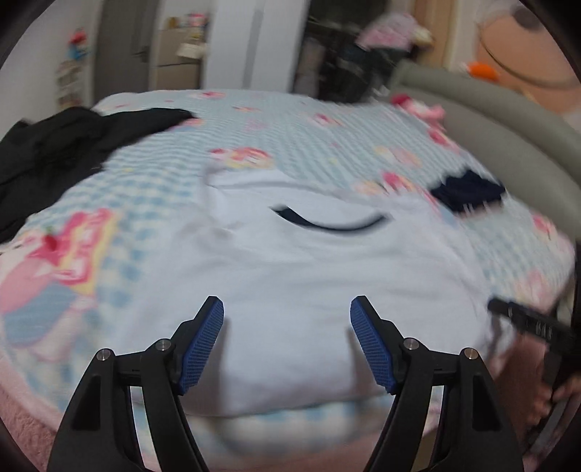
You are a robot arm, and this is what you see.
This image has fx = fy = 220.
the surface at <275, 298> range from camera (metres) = 0.149
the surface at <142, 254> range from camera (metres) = 0.170
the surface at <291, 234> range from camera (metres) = 0.220
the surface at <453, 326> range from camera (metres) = 0.155
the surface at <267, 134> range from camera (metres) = 0.512
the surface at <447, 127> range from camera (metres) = 0.741
